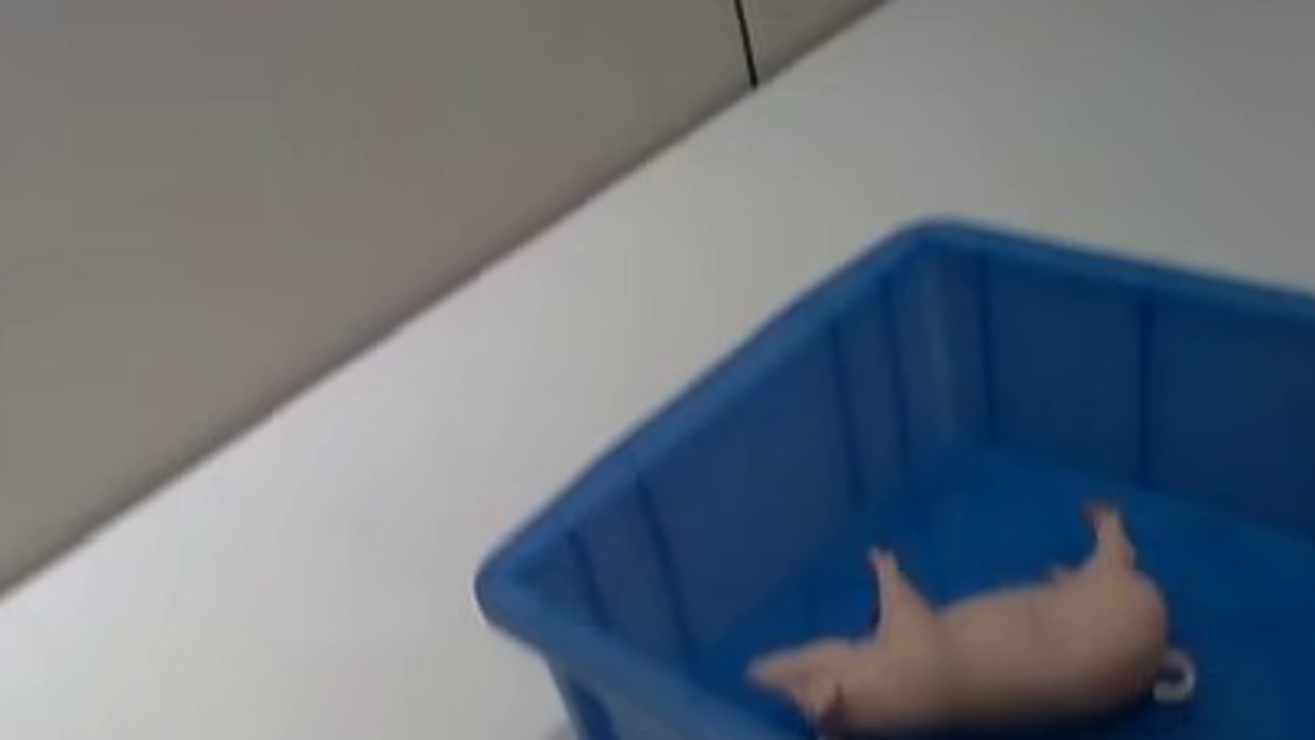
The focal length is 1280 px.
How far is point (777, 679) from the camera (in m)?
0.31
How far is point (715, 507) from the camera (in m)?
0.33
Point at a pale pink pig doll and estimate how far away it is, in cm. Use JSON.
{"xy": [1060, 650], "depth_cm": 28.2}
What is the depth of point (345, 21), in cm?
50.4
